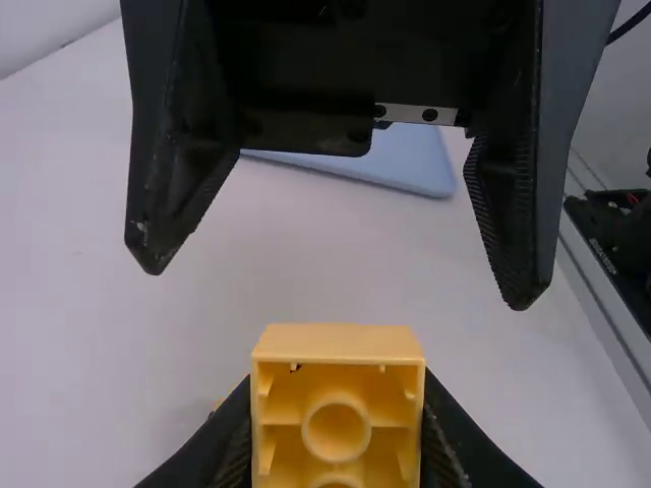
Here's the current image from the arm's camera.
Which is nearer to us in this shot, the point at (x=54, y=236) or the point at (x=590, y=329)?
Answer:
the point at (x=54, y=236)
Give the depth of the point at (x=211, y=432) relative to the camera.
Answer:
0.064 m
Find the distance between the point at (x=71, y=216) and the camera.
Answer:
0.334 m
